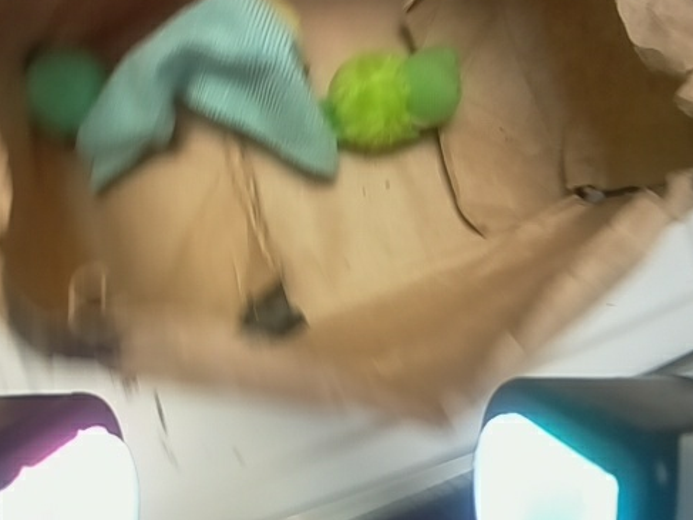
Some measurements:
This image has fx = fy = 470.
What's the distance between the surface at (246, 507) and the surface at (245, 190)?

The estimated distance from the surface at (245, 190) to the surface at (246, 507) is 15.4 cm.

what depth is the surface at (246, 507) at

From where the picture was taken, the surface at (246, 507) is about 21.8 cm away.

For this image, determine the depth of the surface at (316, 269).

The estimated depth of the surface at (316, 269) from the camera is 23.4 cm.

please estimate depth for the surface at (498, 221)

The surface at (498, 221) has a depth from the camera of 24.7 cm.

Need depth of the surface at (242, 298) from the camera.

The surface at (242, 298) appears at a camera distance of 22.6 cm.

Depth estimate for the surface at (207, 222), please.

The photo places the surface at (207, 222) at a depth of 22.9 cm.

